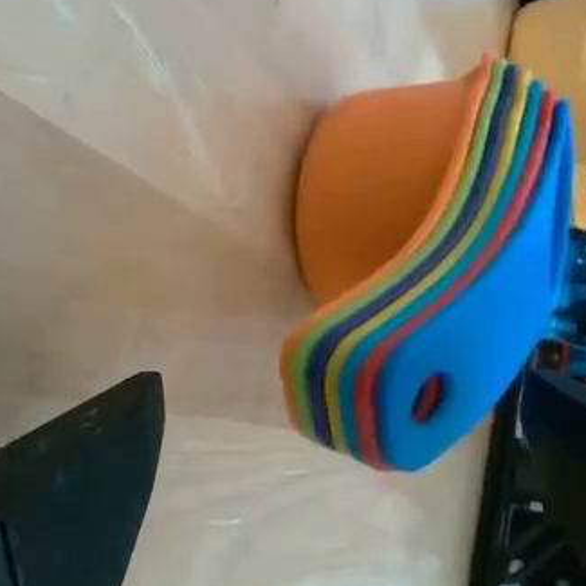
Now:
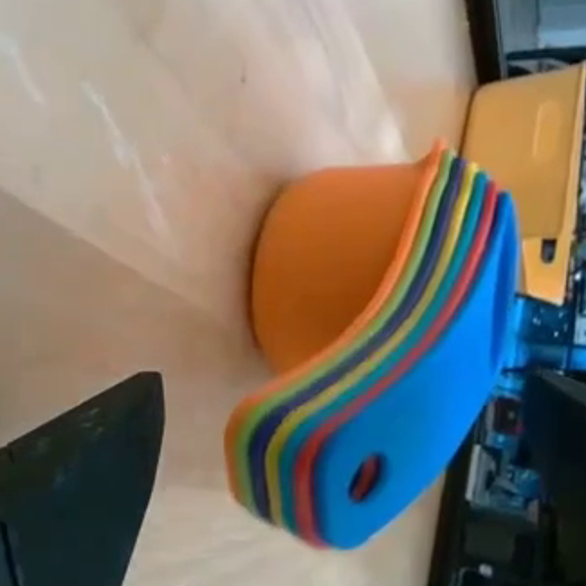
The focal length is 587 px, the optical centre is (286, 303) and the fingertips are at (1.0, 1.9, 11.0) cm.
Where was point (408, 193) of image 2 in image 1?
[456, 108]
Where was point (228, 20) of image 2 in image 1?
out of view
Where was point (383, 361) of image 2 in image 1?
[440, 280]
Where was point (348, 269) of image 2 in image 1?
[397, 190]
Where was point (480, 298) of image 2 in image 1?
[539, 213]
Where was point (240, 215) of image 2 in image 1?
[279, 144]
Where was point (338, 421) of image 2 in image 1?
[396, 341]
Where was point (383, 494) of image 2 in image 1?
[447, 415]
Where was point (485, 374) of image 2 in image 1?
[545, 292]
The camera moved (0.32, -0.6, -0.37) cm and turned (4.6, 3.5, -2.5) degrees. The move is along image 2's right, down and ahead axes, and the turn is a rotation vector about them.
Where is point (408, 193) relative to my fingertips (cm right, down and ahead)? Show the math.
Match in image 1: (456, 108)
Lens distortion: small
Without the rotation = (456, 108) rotated by (-4.6, -3.5, 2.5) degrees = (421, 168)
Parallax in y = 168 - 193 = -25 px
Pixels from centre = 168 - 303 = -135 px
Depth = (focal length * move down - pixels from centre * move ahead) / parallax = (587 * (-0.6) - (-135) * (-0.37)) / (-25) = (-352.2 - 49.95) / (-25) = -402.15 / (-25) = 16.1 cm
Right of the camera = (x - centre x) * depth / focal length = (408 - 286) * 16.1 / 587 = 3.3 cm
Down from the camera = (y - centre y) * depth / focal length = (193 - 303) * 16.1 / 587 = -3.0 cm
Offset = (right, down, depth) - fingertips = (3.3, -3.0, 16.1) - (1.0, 1.9, 11.0) = (2.3, -4.9, 5.1) cm
Between the fingers? no
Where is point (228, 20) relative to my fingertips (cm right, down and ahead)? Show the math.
Match in image 1: out of view, so can't triangulate
Estimated depth ~ 15.9 cm
Right of the camera = (x - centre x) * depth / focal length = (228 - 286) * 15.9 / 587 = -1.6 cm
Down from the camera = (y - centre y) * depth / focal length = (20 - 303) * 15.9 / 587 = -7.7 cm
Offset = (right, down, depth) - fingertips = (-1.6, -7.7, 15.9) - (1.0, 1.9, 11.0) = (-2.6, -9.6, 4.9) cm
Between the fingers? no
